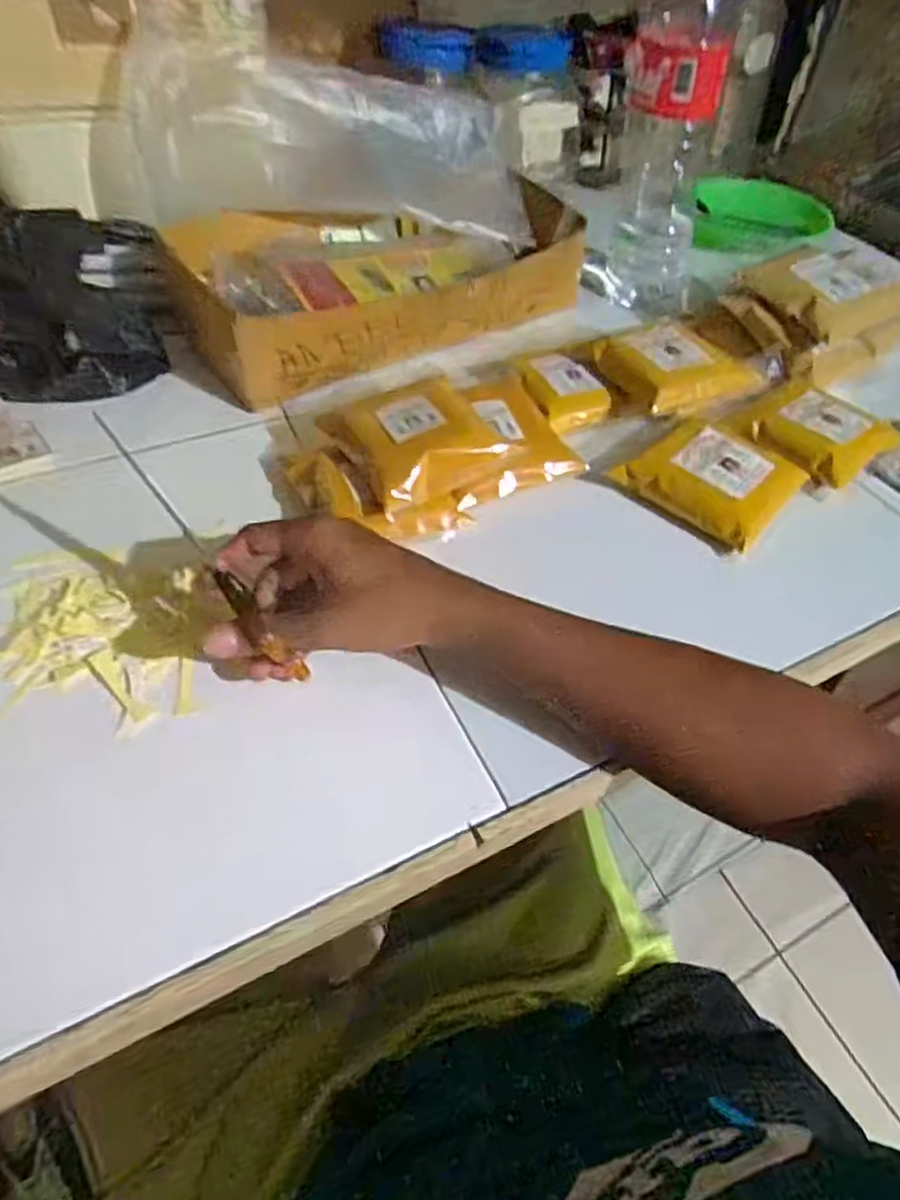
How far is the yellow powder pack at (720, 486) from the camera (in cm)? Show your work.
Edges: (606, 472), (808, 479)
Actual size ≈ 16.2 cm
Size in the image = sqrt((808 - 606)^2 + (479 - 472)^2) = 202 px
Focal length ≈ 720 px
Distance from the camera = focal length * actual size / size in the image = 720 * 16.2 / 202 = 57.7 cm
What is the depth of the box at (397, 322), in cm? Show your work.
Edges: (181, 322), (584, 254)
Actual size ≈ 39.3 cm
Size in the image = sqrt((584 - 181)^2 + (322 - 254)^2) = 409 px
Distance from the camera = focal length * actual size / size in the image = 720 * 39.3 / 409 = 69.2 cm
